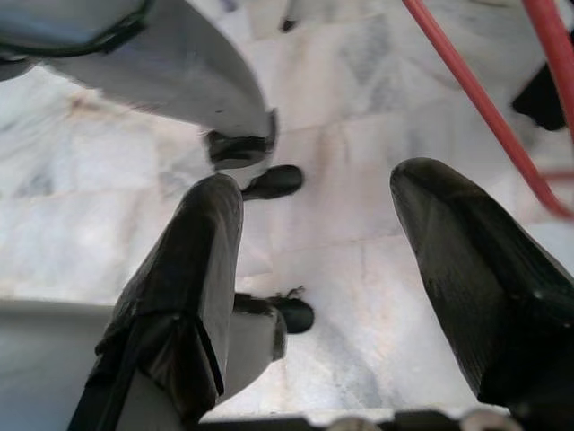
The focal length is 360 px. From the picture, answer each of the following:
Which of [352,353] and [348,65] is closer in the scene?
[352,353]

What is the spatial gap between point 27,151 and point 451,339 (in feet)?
4.182

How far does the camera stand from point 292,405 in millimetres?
691

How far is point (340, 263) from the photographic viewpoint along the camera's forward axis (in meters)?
0.742

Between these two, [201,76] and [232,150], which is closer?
[201,76]

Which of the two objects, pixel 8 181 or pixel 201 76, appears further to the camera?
pixel 8 181

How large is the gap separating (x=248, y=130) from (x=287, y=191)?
34.1 cm

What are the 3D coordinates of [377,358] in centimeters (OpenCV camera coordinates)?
(16.9, 27.8, 67.9)

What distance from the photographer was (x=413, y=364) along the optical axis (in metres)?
0.663

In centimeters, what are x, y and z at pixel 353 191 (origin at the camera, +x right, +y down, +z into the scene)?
(14.3, -3.9, 78.1)

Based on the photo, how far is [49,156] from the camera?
3.380 feet

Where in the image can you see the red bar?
[484,107]

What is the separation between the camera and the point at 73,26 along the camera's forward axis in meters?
0.229

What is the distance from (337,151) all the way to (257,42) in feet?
1.334

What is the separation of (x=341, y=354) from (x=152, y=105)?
57.0 centimetres

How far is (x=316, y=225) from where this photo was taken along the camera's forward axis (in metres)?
0.775

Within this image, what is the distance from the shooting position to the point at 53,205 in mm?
978

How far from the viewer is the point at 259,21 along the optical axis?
100.5 centimetres
